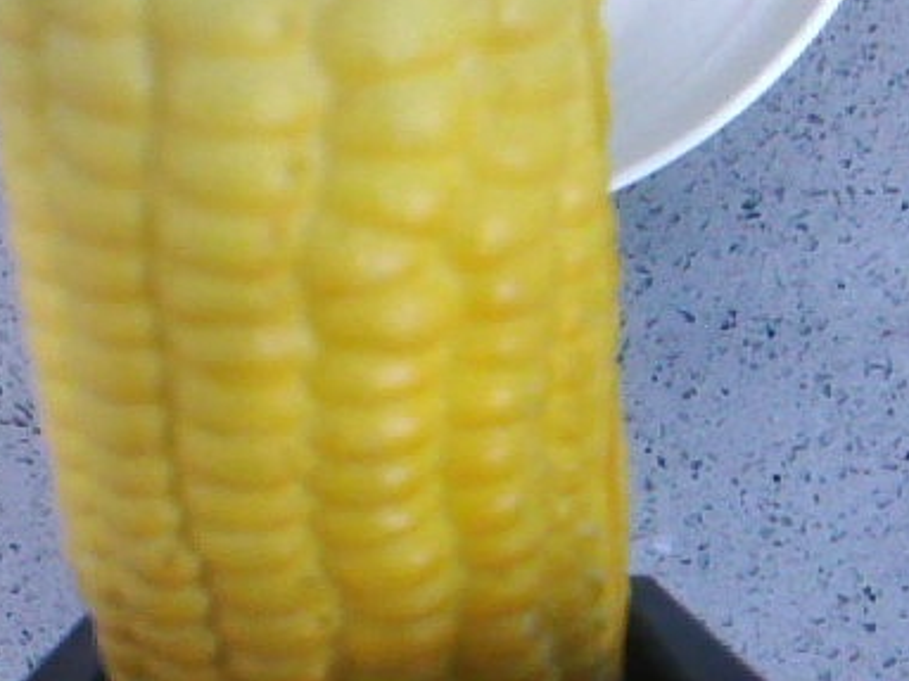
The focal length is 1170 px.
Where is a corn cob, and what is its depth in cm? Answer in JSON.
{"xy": [319, 397], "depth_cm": 7.9}
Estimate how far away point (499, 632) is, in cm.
8.9
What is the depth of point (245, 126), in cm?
7.2
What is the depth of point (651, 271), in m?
0.246
